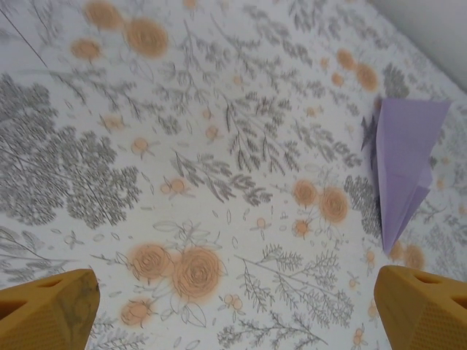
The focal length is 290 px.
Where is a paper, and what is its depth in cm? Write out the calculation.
Pixel: (409, 124)
Edge pixels: (382, 241), (417, 101)
Size in pixels = sqrt((417 - 382)^2 + (241 - 101)^2) = 144 px
Real size: about 18.4 cm
Depth = focal length * real size / size in pixels = 290 * 18.4 / 144 = 37.1 cm
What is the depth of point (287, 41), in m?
0.343
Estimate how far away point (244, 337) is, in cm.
25.6
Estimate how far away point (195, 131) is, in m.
0.272
